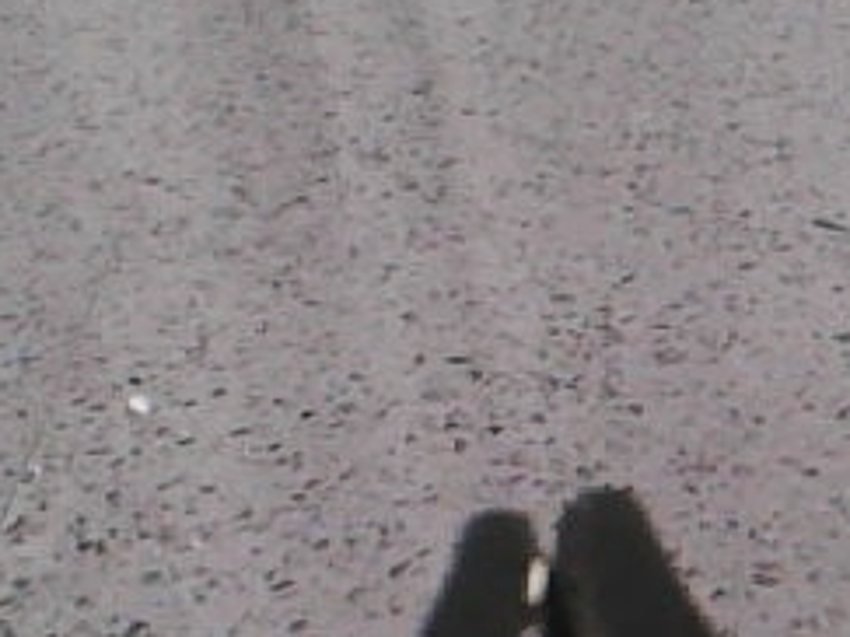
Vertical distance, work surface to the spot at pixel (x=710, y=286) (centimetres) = 0.0
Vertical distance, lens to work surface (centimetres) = 15.5
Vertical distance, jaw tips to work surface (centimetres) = 7.1
